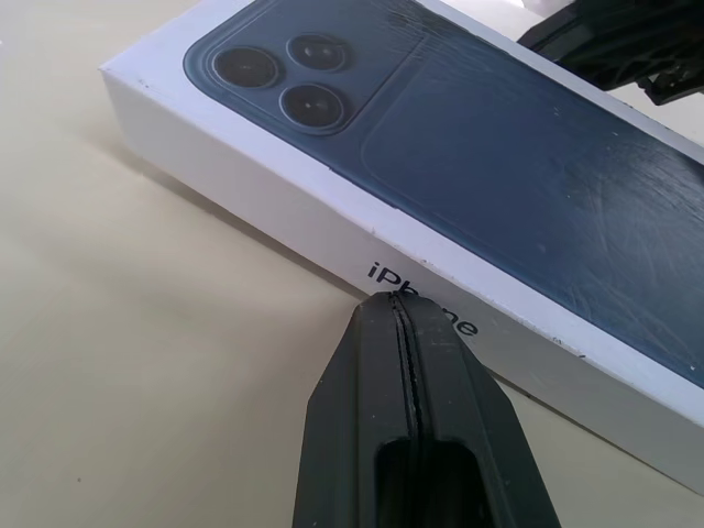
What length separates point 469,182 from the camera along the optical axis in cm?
9.8

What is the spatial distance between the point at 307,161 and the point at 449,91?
0.05 metres

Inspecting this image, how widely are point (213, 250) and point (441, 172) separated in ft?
0.19

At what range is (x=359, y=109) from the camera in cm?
10.1

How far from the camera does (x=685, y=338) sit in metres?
0.09

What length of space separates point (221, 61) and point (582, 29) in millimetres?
125

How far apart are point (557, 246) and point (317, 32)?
80 mm

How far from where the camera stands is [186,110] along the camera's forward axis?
0.287 ft

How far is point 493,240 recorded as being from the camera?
0.09 metres

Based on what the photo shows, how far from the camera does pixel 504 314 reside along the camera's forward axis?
0.08 metres

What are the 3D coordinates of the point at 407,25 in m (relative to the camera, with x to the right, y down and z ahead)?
(0.016, -0.070, 0.123)

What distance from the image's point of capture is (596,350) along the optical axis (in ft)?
0.28

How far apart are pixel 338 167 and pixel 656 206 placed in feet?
0.29

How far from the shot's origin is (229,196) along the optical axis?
9.7 cm

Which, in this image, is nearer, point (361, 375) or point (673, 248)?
point (361, 375)

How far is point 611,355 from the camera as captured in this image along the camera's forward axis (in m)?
0.08

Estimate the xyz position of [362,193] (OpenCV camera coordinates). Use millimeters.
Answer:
(2, -15, 88)

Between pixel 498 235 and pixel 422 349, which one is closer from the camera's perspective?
pixel 422 349

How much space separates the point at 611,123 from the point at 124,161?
0.457 feet

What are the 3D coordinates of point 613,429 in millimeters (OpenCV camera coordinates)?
(60, 37, 98)
